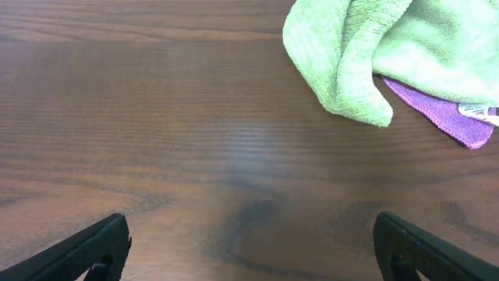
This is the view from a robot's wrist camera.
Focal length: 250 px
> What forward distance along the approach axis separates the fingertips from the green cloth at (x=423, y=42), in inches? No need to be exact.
Still 7 inches.
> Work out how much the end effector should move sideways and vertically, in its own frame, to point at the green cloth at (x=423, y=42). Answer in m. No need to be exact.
Shift 0.16 metres to the right and 0.06 metres up.
